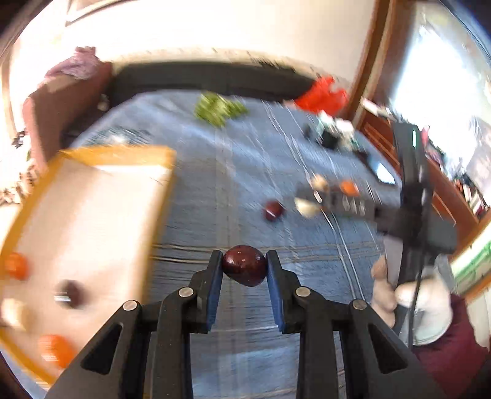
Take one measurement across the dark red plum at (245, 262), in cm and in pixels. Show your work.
Physical span ≈ 2.5 cm
Endpoints: (236, 282), (254, 247)
Span in the image = √((254 - 236)² + (282 - 247)²) = 39 px
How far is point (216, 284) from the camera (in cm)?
9.1
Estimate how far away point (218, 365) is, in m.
0.117
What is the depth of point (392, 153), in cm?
86.6
